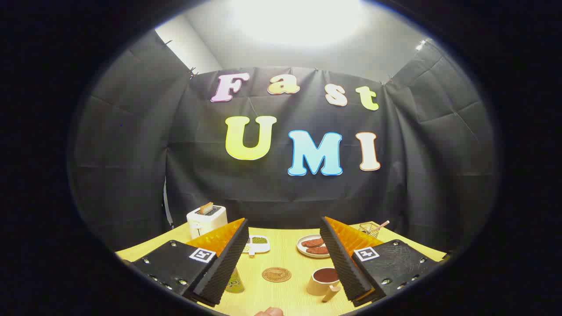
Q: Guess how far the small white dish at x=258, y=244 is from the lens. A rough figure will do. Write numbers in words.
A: Fifty centimetres
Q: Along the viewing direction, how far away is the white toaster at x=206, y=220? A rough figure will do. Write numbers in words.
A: Forty-one centimetres
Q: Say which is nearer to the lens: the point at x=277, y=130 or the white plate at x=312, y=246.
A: The white plate at x=312, y=246
